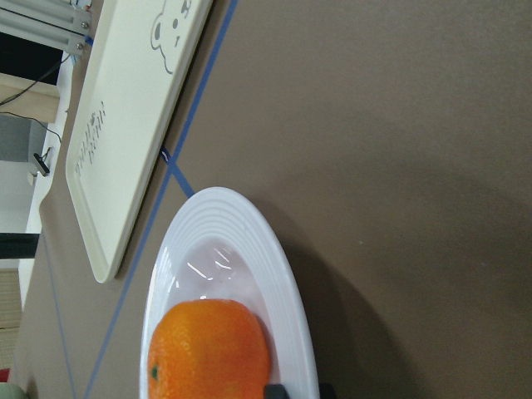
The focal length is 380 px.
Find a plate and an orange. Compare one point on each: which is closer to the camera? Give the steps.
Plate: pixel (220, 251), depth ≈ 21.8 cm
Orange: pixel (208, 353), depth ≈ 17.0 cm
Comparison: 17.0 < 21.8
Closer to the camera: orange
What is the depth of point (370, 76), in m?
0.19
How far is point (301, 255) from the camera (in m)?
0.22
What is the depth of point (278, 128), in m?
0.24
